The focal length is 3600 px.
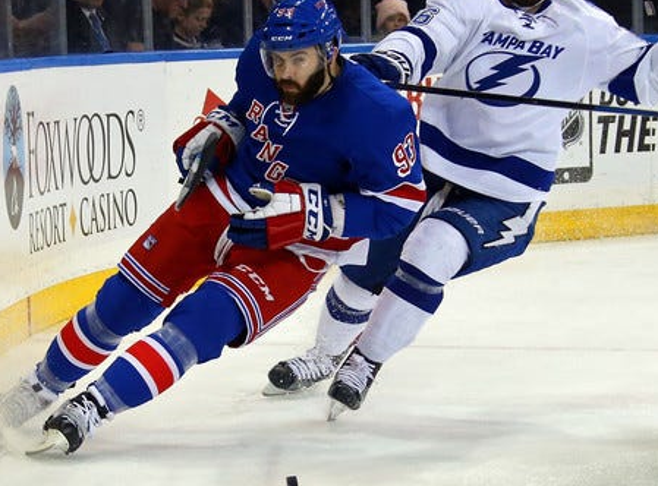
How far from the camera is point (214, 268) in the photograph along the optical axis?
741 centimetres

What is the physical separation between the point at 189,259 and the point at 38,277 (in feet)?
9.76

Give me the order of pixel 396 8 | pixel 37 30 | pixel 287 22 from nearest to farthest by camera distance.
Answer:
1. pixel 287 22
2. pixel 37 30
3. pixel 396 8

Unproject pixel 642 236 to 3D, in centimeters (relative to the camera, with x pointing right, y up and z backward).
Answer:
(129, 3, -1474)

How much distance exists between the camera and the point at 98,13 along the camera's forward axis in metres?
11.7

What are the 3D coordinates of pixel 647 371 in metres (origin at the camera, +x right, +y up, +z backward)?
(0.82, -0.33, -9.25)

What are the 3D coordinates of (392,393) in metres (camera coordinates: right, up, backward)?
(0.15, -0.37, -8.76)

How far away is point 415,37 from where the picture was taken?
26.5 feet

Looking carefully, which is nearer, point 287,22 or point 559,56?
point 287,22

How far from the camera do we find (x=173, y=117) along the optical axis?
12.0m

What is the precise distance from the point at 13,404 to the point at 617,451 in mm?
1248

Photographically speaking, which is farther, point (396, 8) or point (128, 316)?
point (396, 8)

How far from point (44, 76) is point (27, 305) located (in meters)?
0.68

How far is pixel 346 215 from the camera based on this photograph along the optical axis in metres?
6.91

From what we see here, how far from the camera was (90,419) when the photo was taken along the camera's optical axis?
6.90 m

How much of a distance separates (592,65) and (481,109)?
13.0 inches

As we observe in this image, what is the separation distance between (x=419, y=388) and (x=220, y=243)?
1.66 metres

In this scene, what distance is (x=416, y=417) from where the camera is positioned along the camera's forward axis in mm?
8197

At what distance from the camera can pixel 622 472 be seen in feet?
23.1

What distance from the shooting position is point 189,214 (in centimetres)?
728

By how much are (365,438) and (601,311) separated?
3519mm

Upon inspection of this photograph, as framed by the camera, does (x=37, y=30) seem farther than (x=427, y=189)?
Yes

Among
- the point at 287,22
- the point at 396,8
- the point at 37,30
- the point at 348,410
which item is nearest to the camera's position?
the point at 287,22
